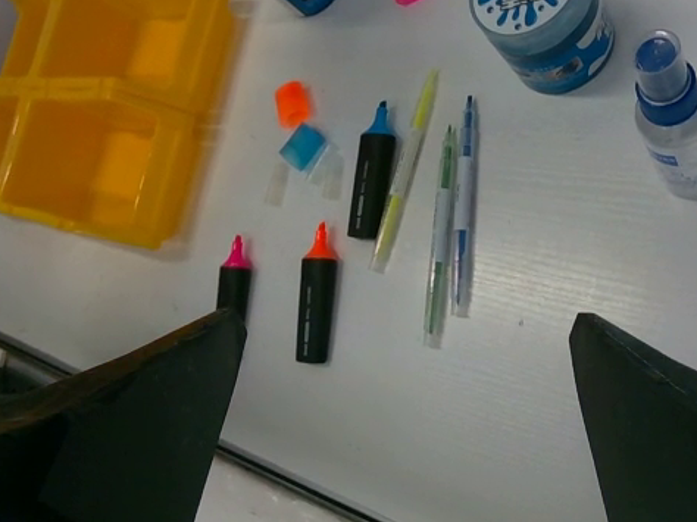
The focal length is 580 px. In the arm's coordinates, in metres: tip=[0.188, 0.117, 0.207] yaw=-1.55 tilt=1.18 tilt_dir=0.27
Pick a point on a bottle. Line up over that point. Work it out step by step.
Bottle: at (675, 115)
Going straight down, the gripper lands at: (600, 360)
Error right in the image ≈ 0.059 m
Error up in the image ≈ 0.087 m
Image right, in the arm's axes = (cos(yaw), sin(yaw)) = (cos(-1.55), sin(-1.55)) = (0.021, -1.000)
Image up, in the arm's axes = (-sin(yaw), cos(yaw)) = (1.000, 0.021)
Move = error right × image right + error up × image up = 0.059 × (0.021, -1.000) + 0.087 × (1.000, 0.021) = (0.088, -0.057) m
Goal = tip + move = (0.188, 0.117) + (0.088, -0.057) = (0.276, 0.060) m
Distance to move = √(0.088² + (-0.057)²) = 0.105 m
Already lined up (within 0.02 m)? 0.105 ≥ 0.02, so no
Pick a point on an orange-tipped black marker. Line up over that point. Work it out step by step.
Orange-tipped black marker: at (319, 265)
Going straight down, the gripper lands at: (600, 360)
Error right in the image ≈ -0.185 m
Error up in the image ≈ 0.068 m
Image right, in the arm's axes = (cos(yaw), sin(yaw)) = (cos(-1.55), sin(-1.55)) = (0.021, -1.000)
Image up, in the arm's axes = (-sin(yaw), cos(yaw)) = (1.000, 0.021)
Move = error right × image right + error up × image up = -0.185 × (0.021, -1.000) + 0.068 × (1.000, 0.021) = (0.064, 0.186) m
Goal = tip + move = (0.188, 0.117) + (0.064, 0.186) = (0.252, 0.303) m
Distance to move = √(0.064² + 0.186²) = 0.197 m
Already lined up (within 0.02 m)? 0.197 ≥ 0.02, so no
